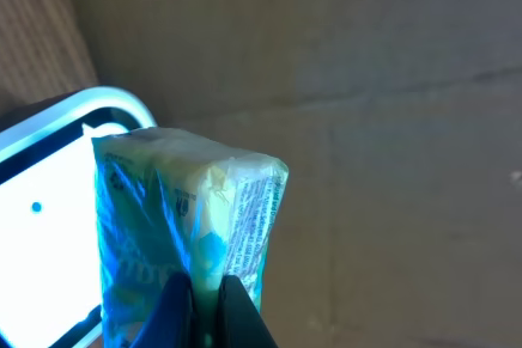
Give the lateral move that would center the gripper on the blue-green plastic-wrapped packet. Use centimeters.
left 0.5 cm
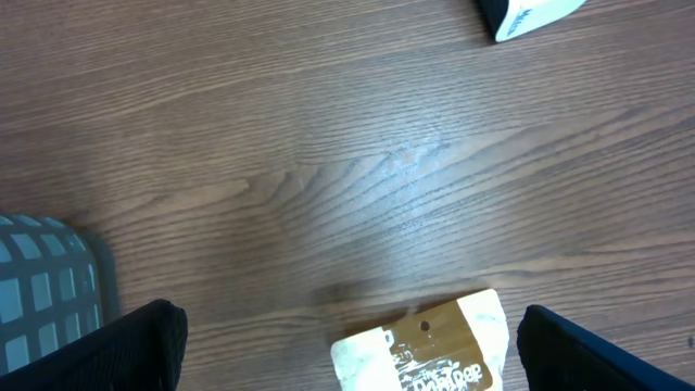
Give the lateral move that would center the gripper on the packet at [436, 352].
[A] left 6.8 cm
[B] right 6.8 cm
B
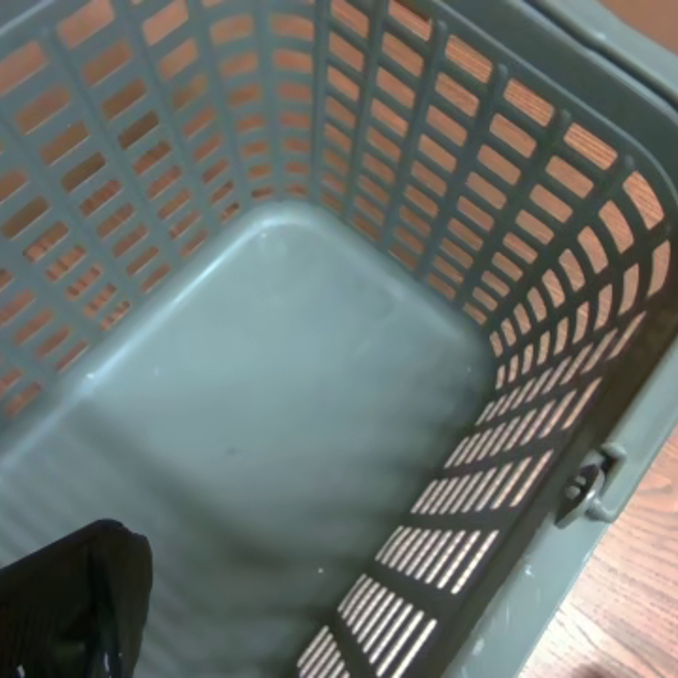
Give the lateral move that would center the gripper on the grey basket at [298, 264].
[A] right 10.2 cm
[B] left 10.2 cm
B
